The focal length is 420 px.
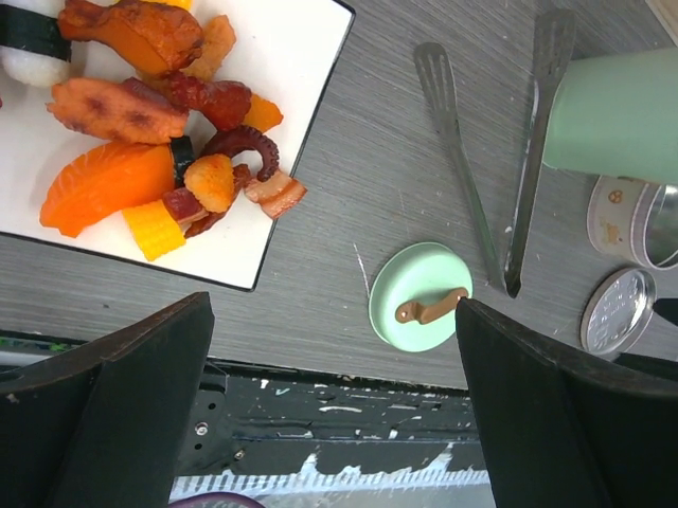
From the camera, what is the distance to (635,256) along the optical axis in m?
0.460

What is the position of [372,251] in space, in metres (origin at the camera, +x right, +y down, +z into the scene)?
(0.030, -0.004, 0.377)

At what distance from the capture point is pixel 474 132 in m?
0.383

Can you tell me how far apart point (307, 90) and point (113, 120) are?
0.128 m

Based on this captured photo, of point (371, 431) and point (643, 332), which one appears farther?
point (643, 332)

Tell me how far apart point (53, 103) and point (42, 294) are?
130 mm

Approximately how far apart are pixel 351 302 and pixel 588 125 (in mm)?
258

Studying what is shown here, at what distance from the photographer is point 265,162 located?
0.255 meters

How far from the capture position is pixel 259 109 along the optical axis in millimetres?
272

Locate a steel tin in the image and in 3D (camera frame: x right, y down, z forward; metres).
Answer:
(657, 222), at (0.384, -0.040, 0.496)

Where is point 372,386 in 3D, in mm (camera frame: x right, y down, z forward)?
(35, 138, 435)

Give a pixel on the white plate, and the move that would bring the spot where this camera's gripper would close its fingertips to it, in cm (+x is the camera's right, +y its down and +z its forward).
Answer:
[302, 64], offset (-2.3, -14.9, 13.4)

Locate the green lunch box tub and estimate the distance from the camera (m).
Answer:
(620, 116), 0.330 m

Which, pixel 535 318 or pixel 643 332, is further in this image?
pixel 643 332

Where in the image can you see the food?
(138, 180)

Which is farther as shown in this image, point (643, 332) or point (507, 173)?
point (643, 332)

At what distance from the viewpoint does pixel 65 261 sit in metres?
0.277

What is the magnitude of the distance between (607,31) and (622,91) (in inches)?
5.12

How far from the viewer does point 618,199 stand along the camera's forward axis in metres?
0.452

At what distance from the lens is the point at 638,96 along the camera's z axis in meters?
0.319

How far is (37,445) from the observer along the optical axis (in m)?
0.063
